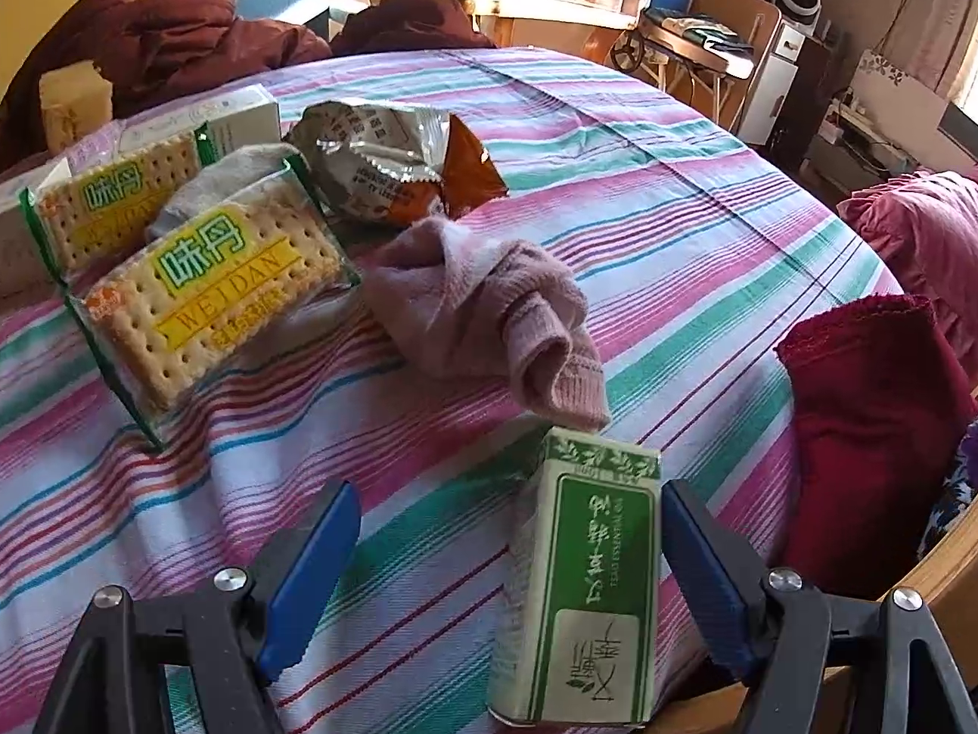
Would you be wrong to say the dark red cloth @ [865, 417] is in neither the centre nor the left of the picture? Answer in JSON.
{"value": "no"}
For a person standing where the camera is and facing the same way, which hand, right or left, is nearer to the dark red cloth @ [865, 417]? Answer in JSON.
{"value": "right"}
